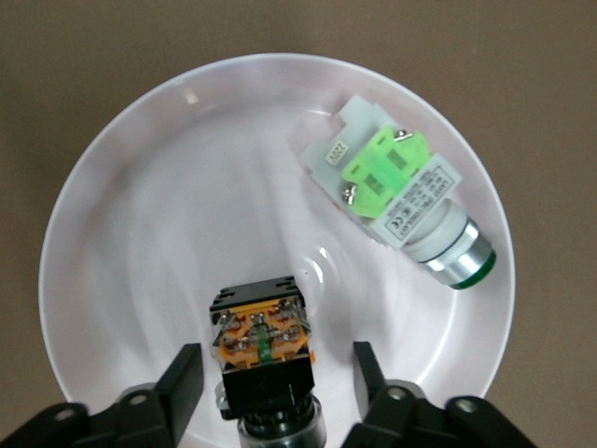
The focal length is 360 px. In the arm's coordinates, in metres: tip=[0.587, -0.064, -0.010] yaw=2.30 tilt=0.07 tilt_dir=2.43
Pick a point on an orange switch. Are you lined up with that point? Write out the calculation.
Orange switch: pixel (263, 351)
Going straight down, the gripper lands at: (276, 357)
Error right in the picture ≈ -0.005 m
Error up in the picture ≈ 0.020 m
Picture right, in the arm's axes = (cos(yaw), sin(yaw)) = (cos(2.30), sin(2.30)) = (-0.666, 0.746)
Picture up, in the arm's axes = (-sin(yaw), cos(yaw)) = (-0.746, -0.666)
Move = error right × picture right + error up × picture up = -0.005 × (-0.666, 0.746) + 0.020 × (-0.746, -0.666) = (-0.012, -0.017) m
New position = tip + move = (0.587, -0.064) + (-0.012, -0.017) = (0.575, -0.081) m
Distance to move = √((-0.012)² + (-0.017)²) = 0.021 m
Lined up (within 0.02 m)? 0.021 ≥ 0.02, so no
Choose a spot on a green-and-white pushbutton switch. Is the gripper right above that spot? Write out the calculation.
Green-and-white pushbutton switch: pixel (396, 196)
Going straight down, the gripper lands at: (276, 357)
Error right in the picture ≈ 0.043 m
Error up in the picture ≈ 0.073 m
Picture right, in the arm's axes = (cos(yaw), sin(yaw)) = (cos(2.30), sin(2.30)) = (-0.666, 0.746)
Picture up, in the arm's axes = (-sin(yaw), cos(yaw)) = (-0.746, -0.666)
Move = error right × picture right + error up × picture up = 0.043 × (-0.666, 0.746) + 0.073 × (-0.746, -0.666) = (-0.083, -0.017) m
New position = tip + move = (0.587, -0.064) + (-0.083, -0.017) = (0.504, -0.081) m
Distance to move = √((-0.083)² + (-0.017)²) = 0.085 m
Lined up (within 0.02 m)? 0.085 ≥ 0.02, so no
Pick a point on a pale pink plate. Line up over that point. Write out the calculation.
Pale pink plate: pixel (141, 216)
Going straight down, the gripper lands at: (276, 357)
Error right in the picture ≈ -0.054 m
Error up in the picture ≈ 0.066 m
Picture right, in the arm's axes = (cos(yaw), sin(yaw)) = (cos(2.30), sin(2.30)) = (-0.666, 0.746)
Picture up, in the arm's axes = (-sin(yaw), cos(yaw)) = (-0.746, -0.666)
Move = error right × picture right + error up × picture up = -0.054 × (-0.666, 0.746) + 0.066 × (-0.746, -0.666) = (-0.013, -0.084) m
New position = tip + move = (0.587, -0.064) + (-0.013, -0.084) = (0.574, -0.148) m
Distance to move = √((-0.013)² + (-0.084)²) = 0.085 m
Lined up before moving (within 0.02 m)? 0.085 ≥ 0.02, so no
